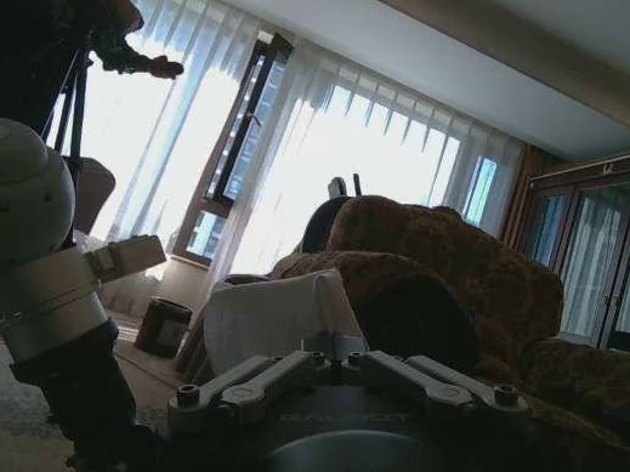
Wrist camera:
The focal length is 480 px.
**Question:** camera distance: the surface at 499,111 less than the surface at 376,222? Write 1 for yes and 0 for no.
**Answer:** 0

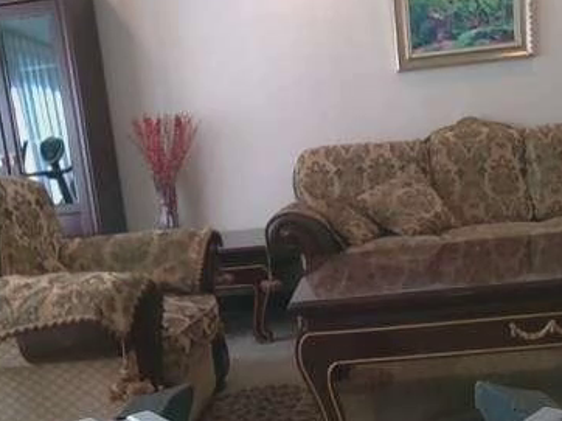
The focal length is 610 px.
**Question:** camera distance: the table at 550,283 less than the surface at 232,381? Write 1 for yes and 0 for no.
**Answer:** 1

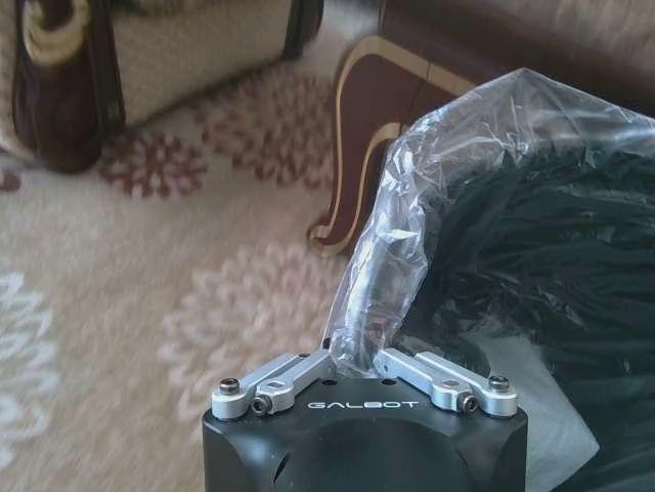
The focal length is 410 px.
**Question:** camera distance: the surface at 73,96 less than the surface at 270,216? Write 1 for yes and 0 for no.
**Answer:** 1

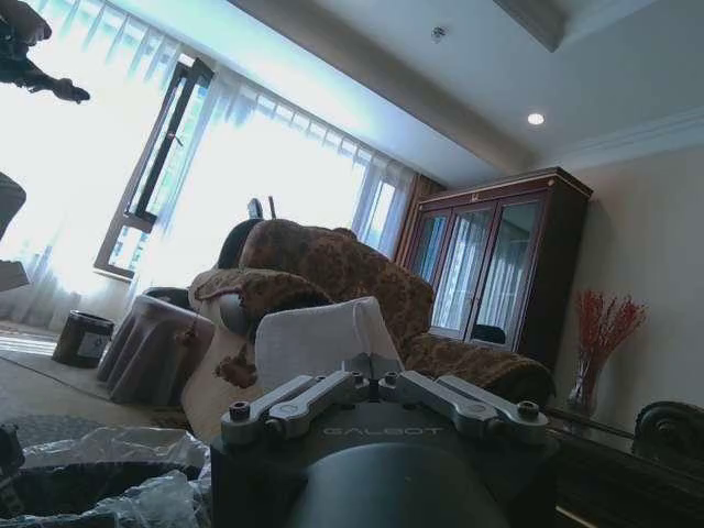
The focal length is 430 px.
**Question:** camera distance: the surface at 700,278 less than the surface at 347,79? Write 1 for yes and 0 for no.
**Answer:** 1

